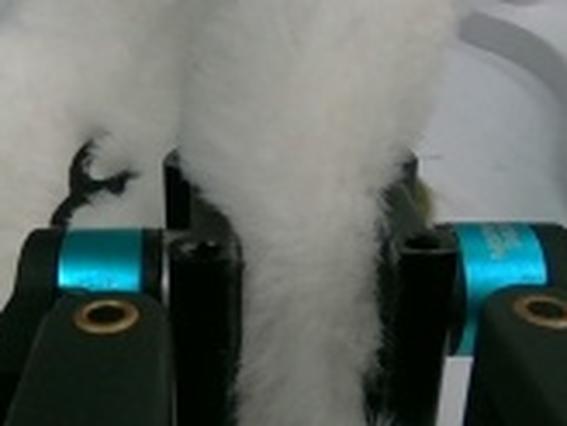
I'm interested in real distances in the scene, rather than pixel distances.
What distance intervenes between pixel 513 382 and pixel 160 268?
0.137 feet

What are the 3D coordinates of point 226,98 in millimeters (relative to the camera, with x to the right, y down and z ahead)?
(-8, -15, 100)

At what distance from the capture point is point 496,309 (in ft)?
0.255

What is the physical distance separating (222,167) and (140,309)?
3.0cm

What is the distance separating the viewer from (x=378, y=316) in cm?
9.7

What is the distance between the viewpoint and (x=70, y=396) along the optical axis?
0.062m

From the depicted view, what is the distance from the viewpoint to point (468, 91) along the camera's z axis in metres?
0.308

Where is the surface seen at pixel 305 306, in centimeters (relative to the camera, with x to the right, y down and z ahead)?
(0.3, 1.2, 9.6)

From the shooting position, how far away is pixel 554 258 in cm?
9.2

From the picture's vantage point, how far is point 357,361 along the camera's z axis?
0.096 meters

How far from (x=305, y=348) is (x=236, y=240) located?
0.016 m

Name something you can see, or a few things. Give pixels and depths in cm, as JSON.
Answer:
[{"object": "pouch", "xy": [305, 174], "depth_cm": 9.9}]

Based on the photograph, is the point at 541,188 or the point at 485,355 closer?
the point at 485,355

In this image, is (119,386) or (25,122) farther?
(25,122)

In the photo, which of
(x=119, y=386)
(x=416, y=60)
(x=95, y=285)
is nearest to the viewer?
(x=119, y=386)

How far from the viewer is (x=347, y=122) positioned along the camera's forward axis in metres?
0.101

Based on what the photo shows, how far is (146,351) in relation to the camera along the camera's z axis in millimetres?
69

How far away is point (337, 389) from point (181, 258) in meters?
0.027
